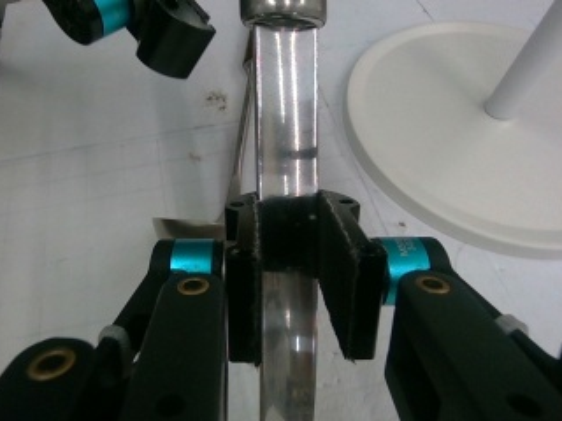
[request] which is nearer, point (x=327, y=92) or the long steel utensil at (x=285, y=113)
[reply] long steel utensil at (x=285, y=113)
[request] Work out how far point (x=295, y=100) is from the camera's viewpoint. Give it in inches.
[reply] 3.8
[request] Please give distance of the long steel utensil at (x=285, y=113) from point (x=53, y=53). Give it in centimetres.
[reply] 29.5
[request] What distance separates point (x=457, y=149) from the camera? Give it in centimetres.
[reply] 25.2
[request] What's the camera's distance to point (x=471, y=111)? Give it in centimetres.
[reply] 27.1
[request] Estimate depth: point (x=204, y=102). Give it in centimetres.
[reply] 27.7
